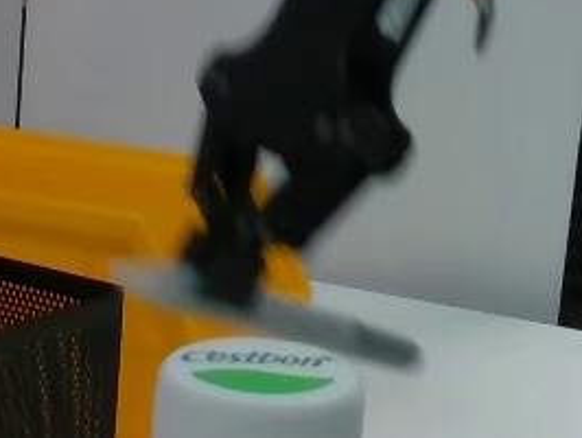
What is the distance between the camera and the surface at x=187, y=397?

Looks like 19.3 cm.

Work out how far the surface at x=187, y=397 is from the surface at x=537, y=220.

Around 73.4 cm.

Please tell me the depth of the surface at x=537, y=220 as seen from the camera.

Roughly 90.4 cm.

